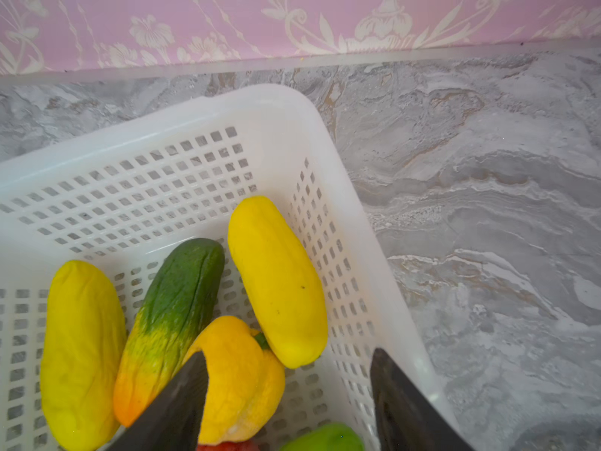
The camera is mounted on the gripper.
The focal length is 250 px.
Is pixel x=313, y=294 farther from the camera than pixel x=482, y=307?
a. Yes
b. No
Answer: b
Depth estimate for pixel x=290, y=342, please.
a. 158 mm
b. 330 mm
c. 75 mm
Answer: a
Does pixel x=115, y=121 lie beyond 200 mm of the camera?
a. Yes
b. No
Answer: a
